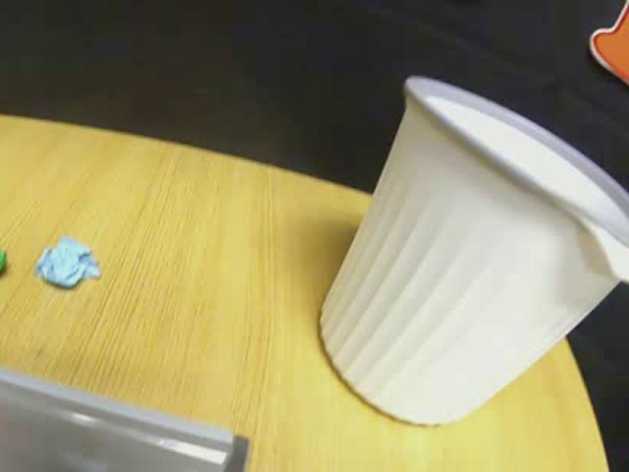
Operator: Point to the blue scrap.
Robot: (67, 261)
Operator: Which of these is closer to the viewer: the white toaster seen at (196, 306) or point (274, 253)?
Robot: I don't see a white toaster.
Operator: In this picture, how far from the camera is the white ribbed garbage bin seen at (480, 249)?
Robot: The camera is 26.9 centimeters from the white ribbed garbage bin seen at (480, 249).
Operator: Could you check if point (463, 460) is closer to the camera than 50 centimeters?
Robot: Yes
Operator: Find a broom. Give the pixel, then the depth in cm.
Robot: I can't see the broom here.
